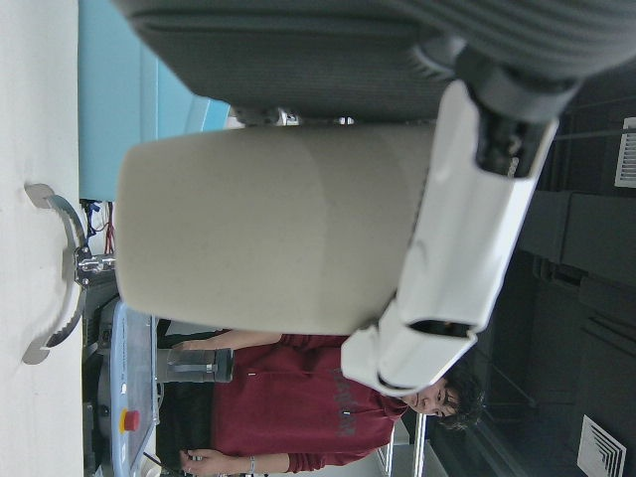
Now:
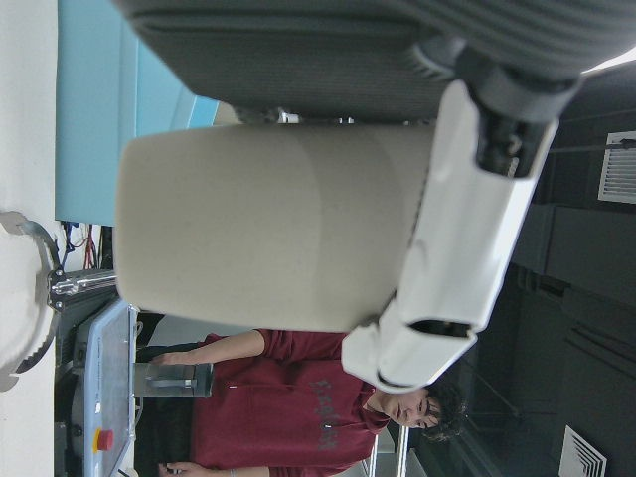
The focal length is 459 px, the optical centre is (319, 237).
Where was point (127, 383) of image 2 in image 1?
[150, 366]
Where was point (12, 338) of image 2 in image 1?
[41, 313]
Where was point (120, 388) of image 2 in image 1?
[144, 370]
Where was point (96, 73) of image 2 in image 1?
[118, 48]
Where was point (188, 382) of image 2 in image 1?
[209, 367]
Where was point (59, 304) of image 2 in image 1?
[85, 281]
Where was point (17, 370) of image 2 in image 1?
[47, 344]
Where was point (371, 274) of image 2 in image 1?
moved
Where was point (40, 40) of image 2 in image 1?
[62, 14]
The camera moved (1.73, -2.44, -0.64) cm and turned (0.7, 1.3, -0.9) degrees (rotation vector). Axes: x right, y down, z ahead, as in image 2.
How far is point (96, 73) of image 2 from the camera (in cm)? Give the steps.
Match in image 1: (118, 48)
Lens distortion: small
Without the rotation = (118, 48) rotated by (-0.7, -1.3, 0.9) degrees = (109, 49)
Shift in y = 49 − 73 = -24 px
Pixels from centre = 49 − 237 = -188 px
Depth = (focal length × move down − pixels from centre × move ahead) ÷ shift = (459 × (-2.44) − (-188) × (-0.64)) ÷ (-24) = (-1119.96 − 120.32) ÷ (-24) = -1240.28 ÷ (-24) = 51.7 cm
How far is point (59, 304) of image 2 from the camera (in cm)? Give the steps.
Match in image 1: (85, 281)
Lens distortion: small
Without the rotation = (85, 281) rotated by (-0.7, -1.3, 0.9) degrees = (71, 283)
Shift in y = 283 − 304 = -21 px
Pixels from centre = 283 − 237 = 46 px
Depth = (focal length × move down − pixels from centre × move ahead) ÷ shift = (459 × (-2.44) − 46 × (-0.64)) ÷ (-21) = (-1119.96 − (-29.44)) ÷ (-21) = -1090.52 ÷ (-21) = 51.9 cm
